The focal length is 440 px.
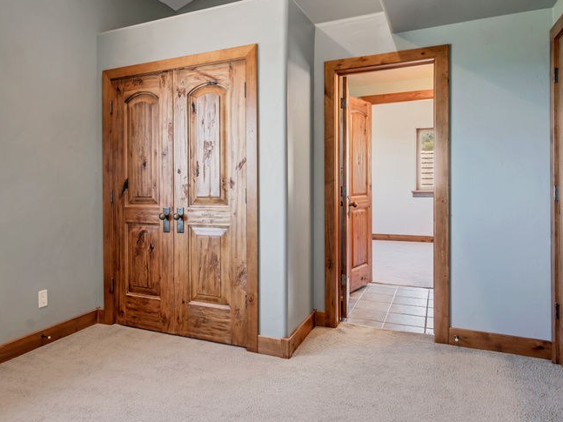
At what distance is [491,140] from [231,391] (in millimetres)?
2296

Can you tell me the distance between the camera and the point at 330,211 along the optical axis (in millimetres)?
3473

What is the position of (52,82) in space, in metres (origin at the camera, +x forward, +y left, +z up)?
(2.88, 1.63, 0.91)

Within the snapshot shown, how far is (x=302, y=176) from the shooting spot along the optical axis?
3191 millimetres

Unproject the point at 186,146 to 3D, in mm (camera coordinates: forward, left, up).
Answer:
(3059, 684, 462)

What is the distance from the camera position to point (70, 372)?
2.53 meters

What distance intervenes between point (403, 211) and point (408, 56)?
18.5 ft

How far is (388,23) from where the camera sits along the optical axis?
3.04 m

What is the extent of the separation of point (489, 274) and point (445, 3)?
5.81 ft

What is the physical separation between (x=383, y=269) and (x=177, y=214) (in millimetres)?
3680

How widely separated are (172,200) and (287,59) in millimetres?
1274

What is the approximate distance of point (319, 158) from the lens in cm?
346

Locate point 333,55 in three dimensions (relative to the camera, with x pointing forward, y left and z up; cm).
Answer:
(340, -39, 120)

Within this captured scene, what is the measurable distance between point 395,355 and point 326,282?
711 millimetres

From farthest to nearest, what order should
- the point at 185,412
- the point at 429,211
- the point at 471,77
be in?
the point at 429,211
the point at 471,77
the point at 185,412

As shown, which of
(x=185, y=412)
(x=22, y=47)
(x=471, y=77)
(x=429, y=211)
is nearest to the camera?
(x=185, y=412)

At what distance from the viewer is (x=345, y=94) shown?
384 cm

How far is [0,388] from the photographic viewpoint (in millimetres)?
2293

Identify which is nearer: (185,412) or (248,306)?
(185,412)

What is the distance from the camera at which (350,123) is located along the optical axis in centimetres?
448

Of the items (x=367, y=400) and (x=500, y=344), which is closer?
(x=367, y=400)

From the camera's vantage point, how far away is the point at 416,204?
8503mm

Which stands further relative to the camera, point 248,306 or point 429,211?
point 429,211
